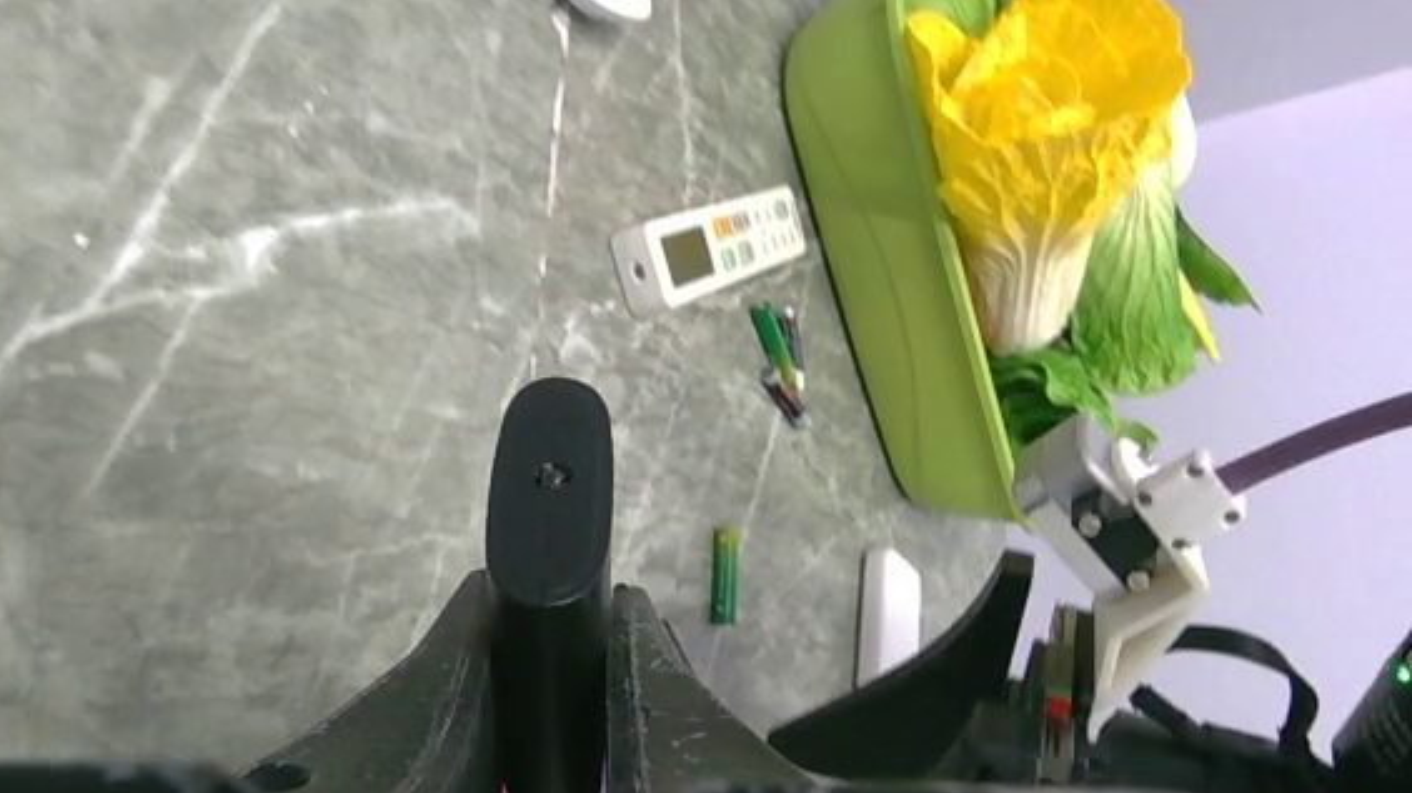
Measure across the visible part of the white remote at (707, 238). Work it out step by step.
Physical size ≈ 3.6 cm
Edge pixels: (698, 207), (722, 289)
Size in the image = √((722 - 698)² + (289 - 207)²) = 85 px
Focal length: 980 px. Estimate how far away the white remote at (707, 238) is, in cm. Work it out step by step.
Depth = focal length · physical size / size in the image = 980 · 3.6 / 85 = 41.5 cm
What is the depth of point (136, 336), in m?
0.233
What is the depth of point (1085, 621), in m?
0.281
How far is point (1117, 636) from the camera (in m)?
0.254
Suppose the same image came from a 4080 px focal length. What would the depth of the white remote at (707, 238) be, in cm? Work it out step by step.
Depth = focal length · physical size / size in the image = 4080 · 3.6 / 85 = 172.8 cm
